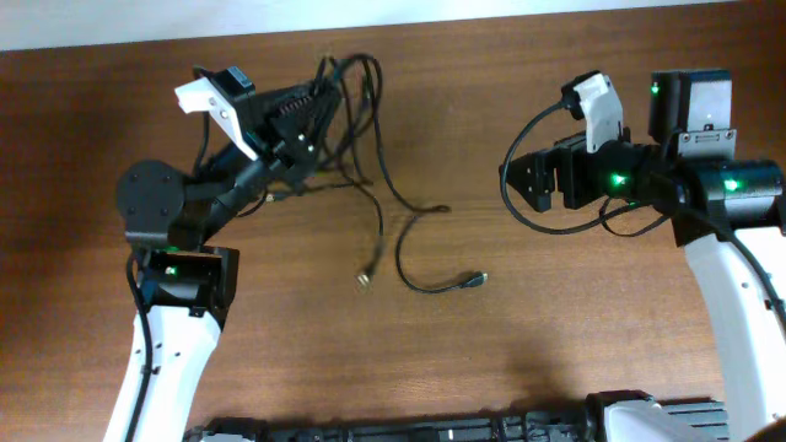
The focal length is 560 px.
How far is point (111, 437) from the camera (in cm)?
43.6
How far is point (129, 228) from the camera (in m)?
0.449
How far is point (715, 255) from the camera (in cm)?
43.1
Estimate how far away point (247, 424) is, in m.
0.704
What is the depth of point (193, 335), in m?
0.485
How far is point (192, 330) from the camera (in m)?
0.485
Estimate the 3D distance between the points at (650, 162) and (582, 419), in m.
0.364
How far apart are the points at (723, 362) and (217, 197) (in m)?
0.452
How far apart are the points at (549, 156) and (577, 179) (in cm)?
3.8
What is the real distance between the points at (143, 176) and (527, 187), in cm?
39.0
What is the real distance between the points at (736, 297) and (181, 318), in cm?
44.9
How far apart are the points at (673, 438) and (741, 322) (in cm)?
19.2
